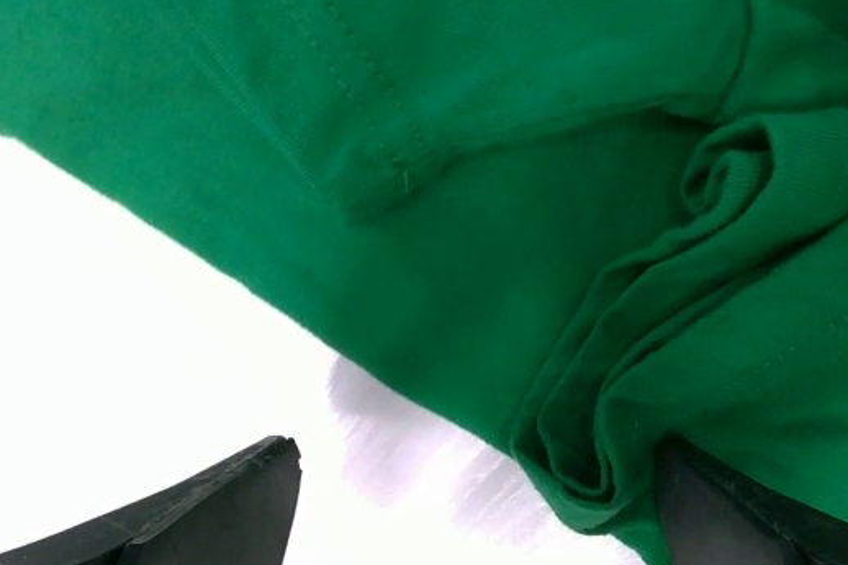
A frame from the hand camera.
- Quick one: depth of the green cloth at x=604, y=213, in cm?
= 12.0
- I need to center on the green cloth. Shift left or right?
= right
